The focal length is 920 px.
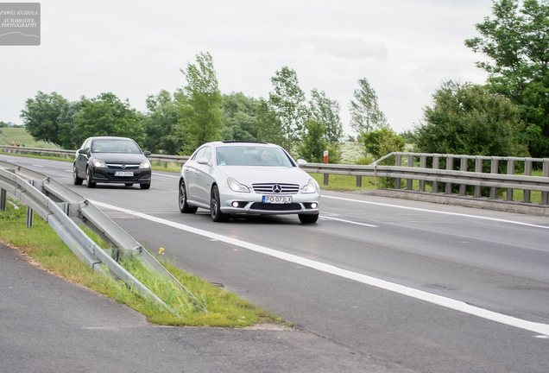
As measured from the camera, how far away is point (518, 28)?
206 feet

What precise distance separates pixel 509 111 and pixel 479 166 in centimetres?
1065

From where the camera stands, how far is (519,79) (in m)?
61.0

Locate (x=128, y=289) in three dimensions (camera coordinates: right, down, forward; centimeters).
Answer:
(-124, 87, 783)

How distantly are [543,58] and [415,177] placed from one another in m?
39.4

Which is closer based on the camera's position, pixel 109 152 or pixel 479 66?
pixel 109 152

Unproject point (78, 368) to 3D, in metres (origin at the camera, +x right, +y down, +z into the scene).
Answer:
(-1.16, 1.07, 5.46)

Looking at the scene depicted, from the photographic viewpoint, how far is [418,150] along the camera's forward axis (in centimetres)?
3225

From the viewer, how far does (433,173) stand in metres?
25.2

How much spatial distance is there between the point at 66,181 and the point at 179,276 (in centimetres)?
2268

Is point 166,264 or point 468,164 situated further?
point 468,164

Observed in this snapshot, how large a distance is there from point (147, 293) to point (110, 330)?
0.81 meters

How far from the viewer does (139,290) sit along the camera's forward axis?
7.53 meters

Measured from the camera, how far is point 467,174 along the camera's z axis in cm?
2358

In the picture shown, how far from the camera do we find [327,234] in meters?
14.6

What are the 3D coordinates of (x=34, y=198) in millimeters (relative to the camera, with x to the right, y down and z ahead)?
(-3011, 146, 11625)

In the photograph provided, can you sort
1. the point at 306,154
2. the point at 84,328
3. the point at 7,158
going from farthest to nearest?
the point at 306,154 > the point at 7,158 > the point at 84,328

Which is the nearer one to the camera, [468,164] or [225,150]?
[225,150]

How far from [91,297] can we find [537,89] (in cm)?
5475

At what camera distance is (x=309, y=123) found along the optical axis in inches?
3095

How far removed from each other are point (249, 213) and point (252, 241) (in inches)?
119

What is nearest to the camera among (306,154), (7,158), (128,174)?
(128,174)

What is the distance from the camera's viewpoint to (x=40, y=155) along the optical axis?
241 feet
